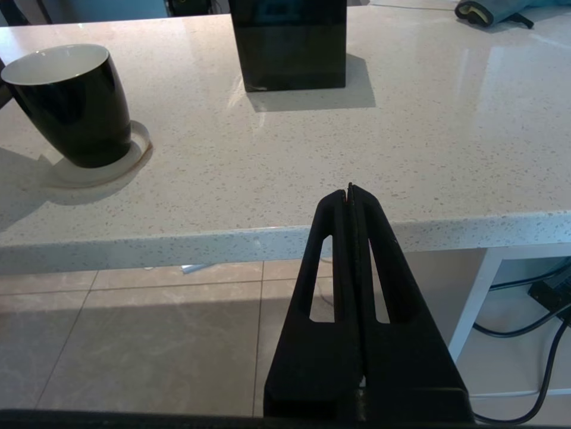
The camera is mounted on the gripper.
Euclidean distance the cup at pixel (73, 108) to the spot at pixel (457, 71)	43 centimeters.
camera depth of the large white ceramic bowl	Not in frame.
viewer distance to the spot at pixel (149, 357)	108 centimeters.
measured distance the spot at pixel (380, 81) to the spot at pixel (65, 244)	38 centimeters.
